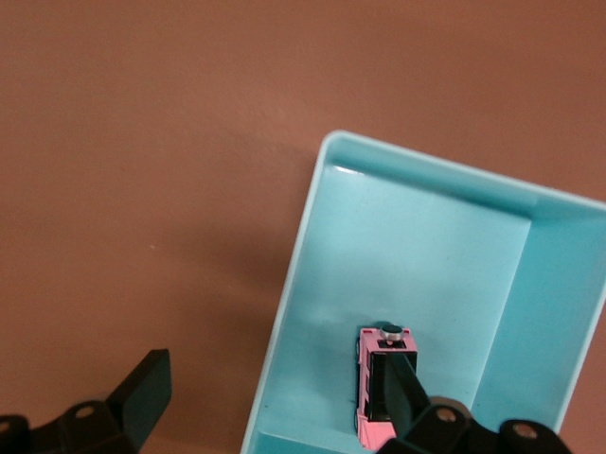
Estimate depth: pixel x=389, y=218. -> 0.370 metres.
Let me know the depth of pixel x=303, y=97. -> 0.360 metres.
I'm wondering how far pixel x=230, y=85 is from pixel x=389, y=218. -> 0.205 metres.
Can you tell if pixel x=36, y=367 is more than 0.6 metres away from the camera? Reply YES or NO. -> NO.
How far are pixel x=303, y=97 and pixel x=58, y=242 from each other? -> 0.287 metres.
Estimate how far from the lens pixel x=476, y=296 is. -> 0.379 metres.
